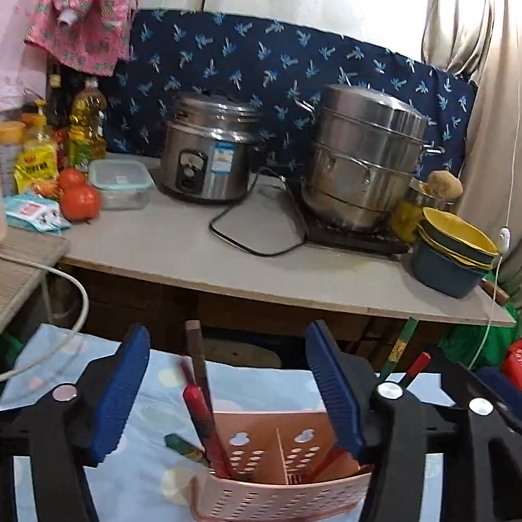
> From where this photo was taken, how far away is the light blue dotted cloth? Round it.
25 cm
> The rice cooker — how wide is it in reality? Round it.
24 cm
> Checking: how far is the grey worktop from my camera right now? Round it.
66 cm
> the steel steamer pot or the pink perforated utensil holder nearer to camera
the pink perforated utensil holder
